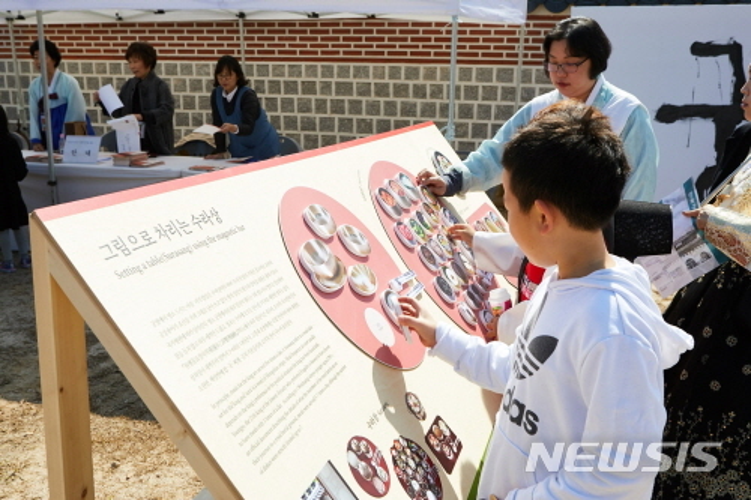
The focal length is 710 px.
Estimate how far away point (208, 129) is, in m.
6.088
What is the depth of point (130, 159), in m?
6.055
